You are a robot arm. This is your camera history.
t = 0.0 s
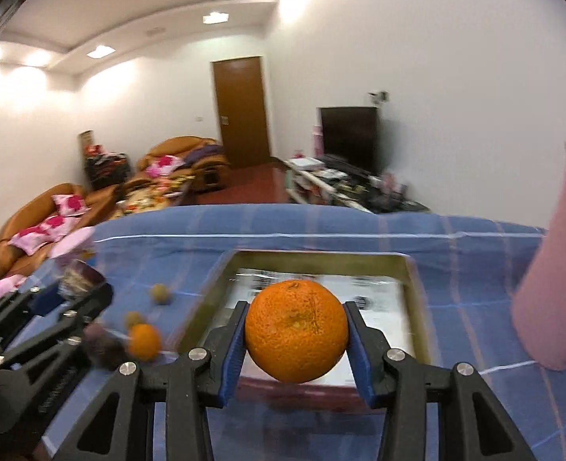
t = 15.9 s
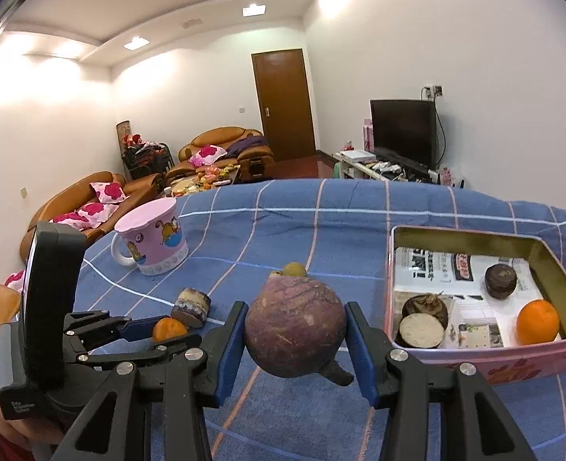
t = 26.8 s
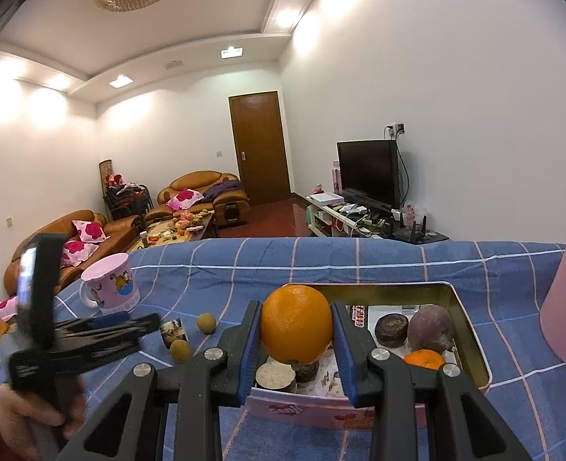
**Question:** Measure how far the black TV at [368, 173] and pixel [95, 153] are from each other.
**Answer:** 4631 mm

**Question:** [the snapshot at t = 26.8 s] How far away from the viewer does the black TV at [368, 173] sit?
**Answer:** 1650 mm

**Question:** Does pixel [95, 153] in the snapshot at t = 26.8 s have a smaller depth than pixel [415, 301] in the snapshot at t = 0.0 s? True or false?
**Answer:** false

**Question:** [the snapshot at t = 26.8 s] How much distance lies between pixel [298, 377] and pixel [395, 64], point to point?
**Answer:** 1784 mm

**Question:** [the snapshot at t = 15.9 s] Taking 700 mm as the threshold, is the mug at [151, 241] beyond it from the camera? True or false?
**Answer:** false

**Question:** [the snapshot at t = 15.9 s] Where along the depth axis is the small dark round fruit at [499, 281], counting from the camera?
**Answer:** 160 mm

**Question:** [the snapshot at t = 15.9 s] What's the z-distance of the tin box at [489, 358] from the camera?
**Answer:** 92 mm

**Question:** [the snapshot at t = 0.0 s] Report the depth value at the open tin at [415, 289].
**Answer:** 184 mm

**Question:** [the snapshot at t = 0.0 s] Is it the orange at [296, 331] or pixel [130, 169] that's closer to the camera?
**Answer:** the orange at [296, 331]

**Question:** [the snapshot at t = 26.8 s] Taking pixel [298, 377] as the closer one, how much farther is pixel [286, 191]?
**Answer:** 4340 mm

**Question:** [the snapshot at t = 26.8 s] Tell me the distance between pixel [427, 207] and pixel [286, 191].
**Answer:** 3369 mm

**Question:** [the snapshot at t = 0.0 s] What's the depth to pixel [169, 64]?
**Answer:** 3132 mm

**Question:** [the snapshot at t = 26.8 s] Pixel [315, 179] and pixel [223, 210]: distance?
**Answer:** 1323 mm

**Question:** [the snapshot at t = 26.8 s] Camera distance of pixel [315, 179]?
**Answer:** 3314 mm

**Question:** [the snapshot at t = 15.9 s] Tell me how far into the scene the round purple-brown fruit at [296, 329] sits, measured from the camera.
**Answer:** 85 mm

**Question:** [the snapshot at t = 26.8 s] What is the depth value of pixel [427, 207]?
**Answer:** 1318 mm

